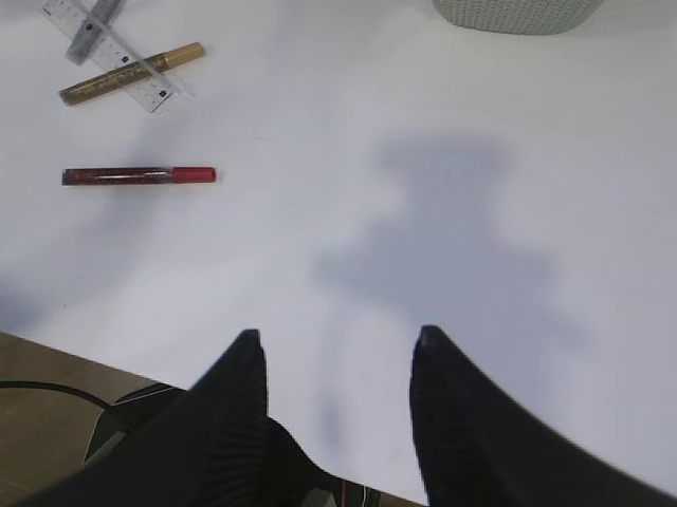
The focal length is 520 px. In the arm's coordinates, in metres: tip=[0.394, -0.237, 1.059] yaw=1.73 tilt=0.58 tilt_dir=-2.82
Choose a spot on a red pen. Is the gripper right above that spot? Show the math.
Red pen: pixel (116, 174)
Where the gripper would land: (368, 320)
Offset right in the image ~ -0.207 m
Offset up in the image ~ 0.121 m
Image right, in the arm's axes = (cos(yaw), sin(yaw)) = (cos(1.73), sin(1.73)) = (-0.159, 0.987)
Image up, in the arm's axes = (-sin(yaw), cos(yaw)) = (-0.987, -0.159)
Move = offset right * image right + offset up * image up = -0.207 * (-0.159, 0.987) + 0.121 * (-0.987, -0.159) = (-0.087, -0.224) m
New position = tip + move = (0.394, -0.237) + (-0.087, -0.224) = (0.307, -0.461) m
Length of the move = sqrt((-0.087)**2 + (-0.224)**2) = 0.240 m
Lined up (within 0.02 m)? 0.240 >= 0.02, so no
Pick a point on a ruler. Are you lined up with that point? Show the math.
Ruler: pixel (159, 89)
Where the gripper would land: (368, 320)
Offset right in the image ~ -0.176 m
Offset up in the image ~ 0.197 m
Image right, in the arm's axes = (cos(yaw), sin(yaw)) = (cos(1.73), sin(1.73)) = (-0.159, 0.987)
Image up, in the arm's axes = (-sin(yaw), cos(yaw)) = (-0.987, -0.159)
Move = offset right * image right + offset up * image up = -0.176 * (-0.159, 0.987) + 0.197 * (-0.987, -0.159) = (-0.166, -0.205) m
New position = tip + move = (0.394, -0.237) + (-0.166, -0.205) = (0.228, -0.442) m
Length of the move = sqrt((-0.166)**2 + (-0.205)**2) = 0.264 m
Lined up (within 0.02 m)? 0.264 >= 0.02, so no
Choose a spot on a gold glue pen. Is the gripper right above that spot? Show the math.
Gold glue pen: pixel (132, 73)
Where the gripper would land: (368, 320)
Offset right in the image ~ -0.202 m
Offset up in the image ~ 0.214 m
Image right, in the arm's axes = (cos(yaw), sin(yaw)) = (cos(1.73), sin(1.73)) = (-0.159, 0.987)
Image up, in the arm's axes = (-sin(yaw), cos(yaw)) = (-0.987, -0.159)
Move = offset right * image right + offset up * image up = -0.202 * (-0.159, 0.987) + 0.214 * (-0.987, -0.159) = (-0.179, -0.233) m
New position = tip + move = (0.394, -0.237) + (-0.179, -0.233) = (0.215, -0.470) m
Length of the move = sqrt((-0.179)**2 + (-0.233)**2) = 0.294 m
Lined up (within 0.02 m)? 0.294 >= 0.02, so no
